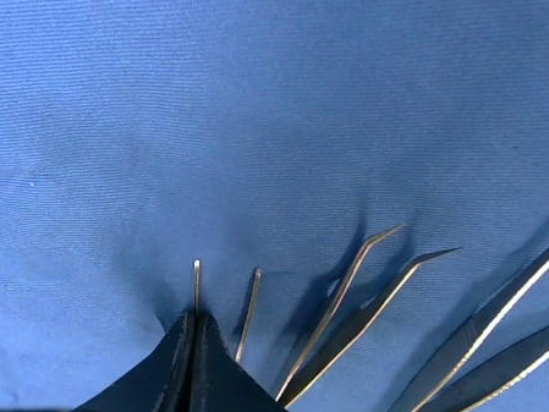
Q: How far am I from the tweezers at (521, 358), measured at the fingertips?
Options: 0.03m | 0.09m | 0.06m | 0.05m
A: 0.09m
